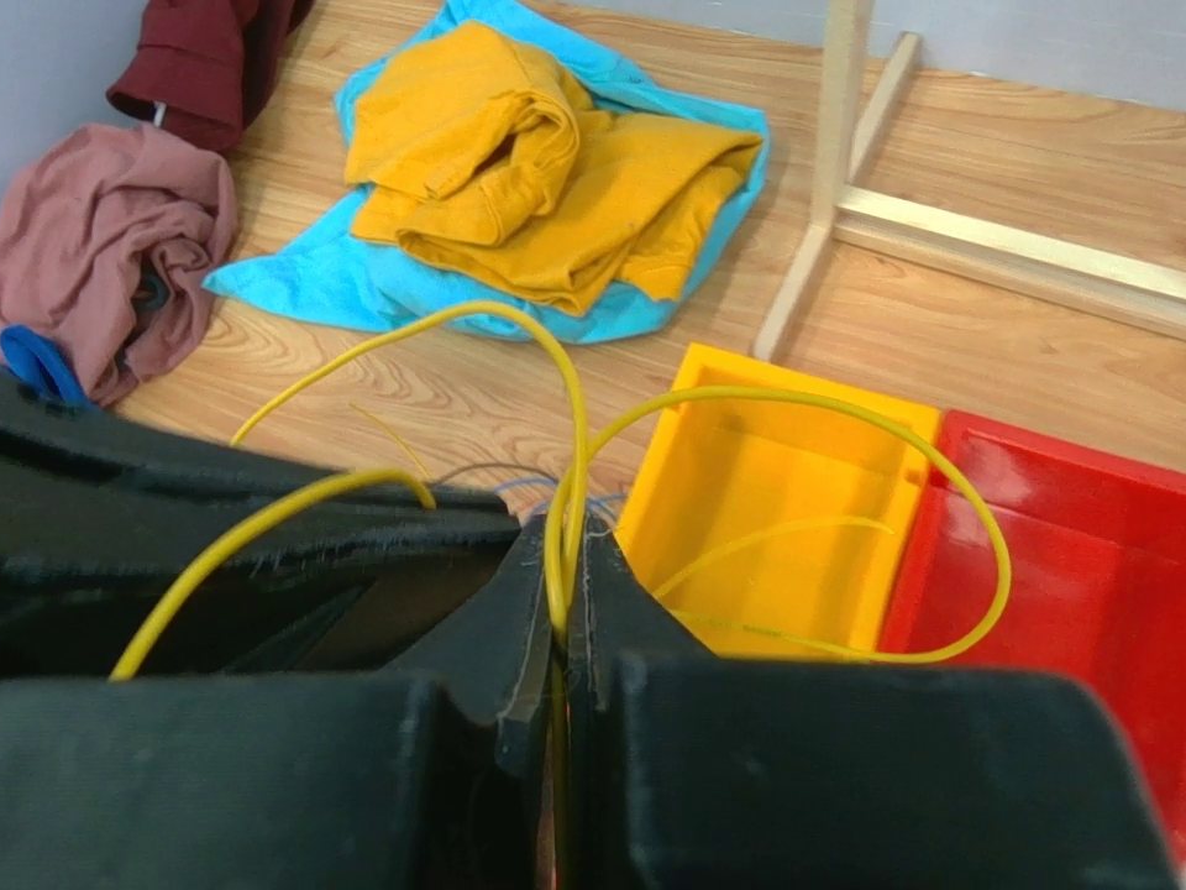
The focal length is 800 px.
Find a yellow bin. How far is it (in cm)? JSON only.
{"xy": [762, 467], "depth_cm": 44.1}
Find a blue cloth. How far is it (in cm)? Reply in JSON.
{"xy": [345, 282], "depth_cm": 54.6}
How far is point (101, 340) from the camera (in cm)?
53.6
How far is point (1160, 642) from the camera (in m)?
0.34
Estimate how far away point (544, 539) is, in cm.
12.8
